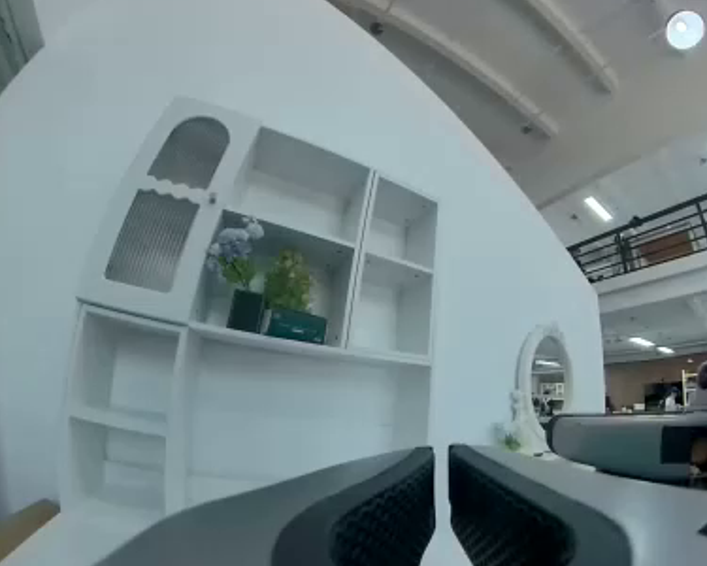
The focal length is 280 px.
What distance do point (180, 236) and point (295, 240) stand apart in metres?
0.32

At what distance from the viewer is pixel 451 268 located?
4.303 feet

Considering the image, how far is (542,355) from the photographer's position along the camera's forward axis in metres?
1.42

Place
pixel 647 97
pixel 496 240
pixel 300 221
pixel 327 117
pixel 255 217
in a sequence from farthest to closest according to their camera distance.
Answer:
pixel 647 97
pixel 496 240
pixel 327 117
pixel 300 221
pixel 255 217

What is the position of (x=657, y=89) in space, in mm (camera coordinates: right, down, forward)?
(4628, -3485, 2537)

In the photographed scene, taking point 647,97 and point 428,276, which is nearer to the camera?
point 428,276

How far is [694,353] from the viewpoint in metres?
3.60

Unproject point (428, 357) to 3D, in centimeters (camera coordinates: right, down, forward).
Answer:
(23.6, 24.0, 86.8)

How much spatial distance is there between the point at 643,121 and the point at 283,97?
5617mm

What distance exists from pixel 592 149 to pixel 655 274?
270.3 cm

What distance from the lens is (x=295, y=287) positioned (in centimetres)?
93.4

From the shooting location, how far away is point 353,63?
148.9 centimetres

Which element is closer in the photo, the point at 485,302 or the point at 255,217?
the point at 255,217

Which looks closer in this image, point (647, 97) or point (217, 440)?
point (217, 440)

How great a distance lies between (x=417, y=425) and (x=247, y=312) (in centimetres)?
63.0

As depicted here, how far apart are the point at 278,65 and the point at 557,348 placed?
2.22m

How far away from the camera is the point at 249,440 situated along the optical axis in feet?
2.76

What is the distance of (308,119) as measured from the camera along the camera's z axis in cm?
125.0

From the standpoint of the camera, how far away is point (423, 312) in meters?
0.96

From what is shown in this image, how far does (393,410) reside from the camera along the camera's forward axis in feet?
3.32

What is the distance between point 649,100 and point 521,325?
524.8cm

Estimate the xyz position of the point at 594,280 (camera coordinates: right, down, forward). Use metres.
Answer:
(3.600, -0.125, 3.320)

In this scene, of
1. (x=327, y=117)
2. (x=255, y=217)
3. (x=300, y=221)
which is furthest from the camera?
(x=327, y=117)
